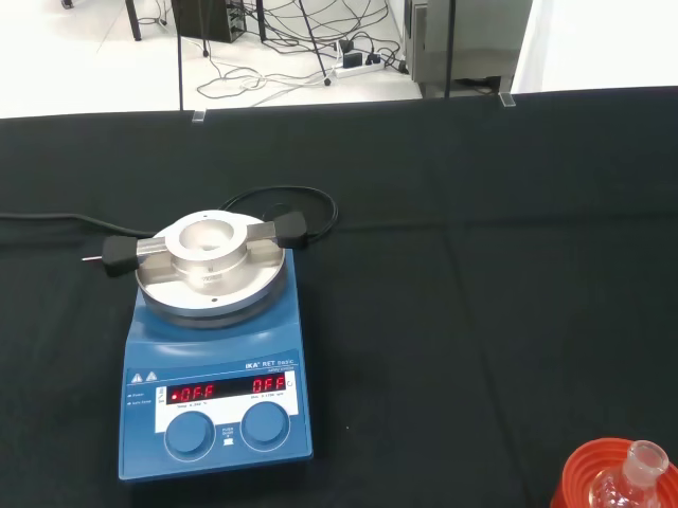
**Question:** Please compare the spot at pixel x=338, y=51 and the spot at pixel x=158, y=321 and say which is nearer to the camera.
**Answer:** the spot at pixel x=158, y=321

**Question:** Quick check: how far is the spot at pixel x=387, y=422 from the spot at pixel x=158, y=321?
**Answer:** about 235 millimetres

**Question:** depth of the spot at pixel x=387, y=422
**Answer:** about 585 millimetres

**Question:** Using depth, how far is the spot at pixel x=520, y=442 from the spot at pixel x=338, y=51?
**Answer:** about 2703 millimetres

